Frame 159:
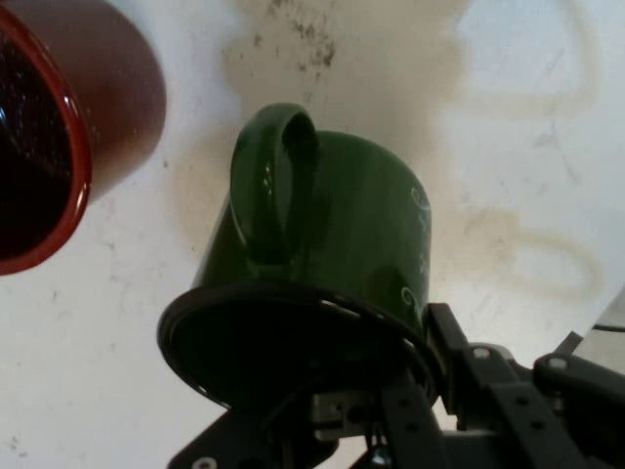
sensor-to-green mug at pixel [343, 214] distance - 16.0 cm
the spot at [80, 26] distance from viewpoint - 21.0 cm
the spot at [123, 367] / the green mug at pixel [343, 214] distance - 22.0 cm
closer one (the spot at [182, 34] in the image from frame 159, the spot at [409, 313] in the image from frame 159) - the spot at [409, 313] in the image from frame 159
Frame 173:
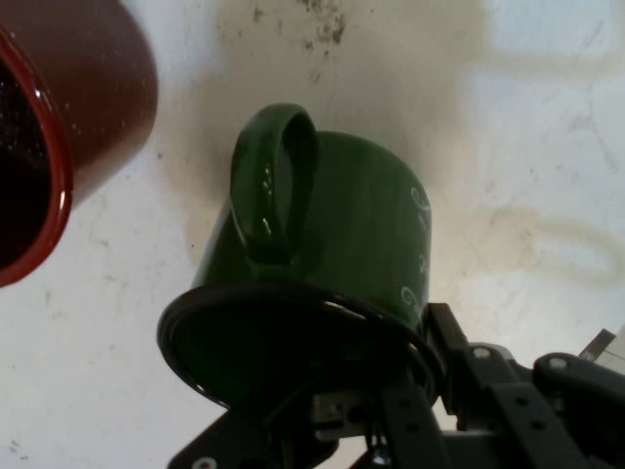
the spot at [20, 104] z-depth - 25.3 cm
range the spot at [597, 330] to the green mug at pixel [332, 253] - 17.3 cm
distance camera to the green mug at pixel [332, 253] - 14.8 cm
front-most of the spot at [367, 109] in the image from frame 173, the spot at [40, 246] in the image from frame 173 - the spot at [40, 246] in the image from frame 173
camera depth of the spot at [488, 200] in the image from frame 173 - 24.5 cm
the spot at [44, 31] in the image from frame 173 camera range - 17.0 cm
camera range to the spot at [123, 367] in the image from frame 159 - 33.1 cm
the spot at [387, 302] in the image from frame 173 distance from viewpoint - 14.5 cm
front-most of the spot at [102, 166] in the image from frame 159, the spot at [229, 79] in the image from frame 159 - the spot at [102, 166] in the image from frame 159
